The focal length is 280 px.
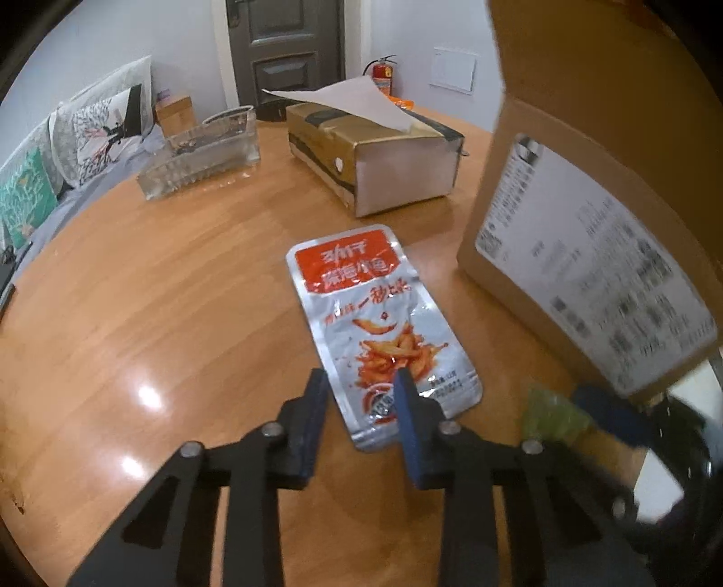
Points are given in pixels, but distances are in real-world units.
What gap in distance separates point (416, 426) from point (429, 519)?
0.168 ft

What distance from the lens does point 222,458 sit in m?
0.068

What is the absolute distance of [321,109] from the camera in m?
0.190

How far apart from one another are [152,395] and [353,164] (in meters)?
0.182

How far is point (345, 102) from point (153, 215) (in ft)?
0.733

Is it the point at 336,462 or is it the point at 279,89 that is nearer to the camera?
the point at 336,462

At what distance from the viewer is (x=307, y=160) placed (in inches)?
9.15

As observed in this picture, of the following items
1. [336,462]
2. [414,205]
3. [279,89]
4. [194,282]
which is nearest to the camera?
[336,462]

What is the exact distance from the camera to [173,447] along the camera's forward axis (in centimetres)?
10.1

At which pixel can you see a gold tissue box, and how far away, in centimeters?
(375, 154), 15.3 centimeters

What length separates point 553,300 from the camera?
11.5 cm

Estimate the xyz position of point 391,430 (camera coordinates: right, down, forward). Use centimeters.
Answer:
(1.3, 5.2, 10.6)

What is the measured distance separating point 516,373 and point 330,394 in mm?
95

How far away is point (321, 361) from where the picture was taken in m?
0.124

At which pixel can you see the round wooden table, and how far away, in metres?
(158, 294), 0.158 metres

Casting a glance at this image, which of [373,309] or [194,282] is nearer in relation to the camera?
[373,309]

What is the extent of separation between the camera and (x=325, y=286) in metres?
0.150

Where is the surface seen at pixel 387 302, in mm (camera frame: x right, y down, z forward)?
(14, -2, 144)

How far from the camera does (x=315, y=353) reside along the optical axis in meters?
0.134

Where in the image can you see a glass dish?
(204,158)
